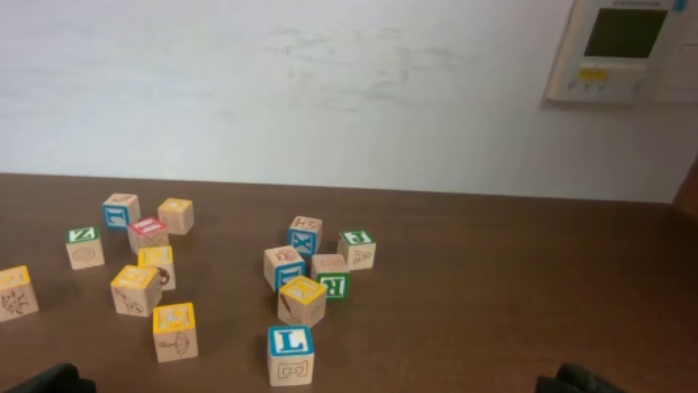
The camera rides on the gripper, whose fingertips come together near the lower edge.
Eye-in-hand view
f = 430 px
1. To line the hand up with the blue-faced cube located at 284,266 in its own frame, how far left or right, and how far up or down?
left by 0.8cm and down by 12.3cm
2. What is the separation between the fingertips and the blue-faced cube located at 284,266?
30.6cm
